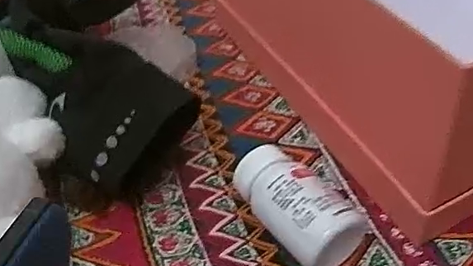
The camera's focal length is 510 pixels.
Q: What horizontal direction, left or right, takes the smooth white pill bottle to the salmon cardboard box seen at (375, 68) in this picture?
A: right
B: left
A: A
Q: I need to know whether the smooth white pill bottle is narrow enough for fingers that open to 2.3 cm. Is it?
A: Yes
B: No
A: B
Q: To reach the smooth white pill bottle, which vertical direction in the picture must the salmon cardboard box seen at (375, 68) travel?
A: up
B: down
A: B
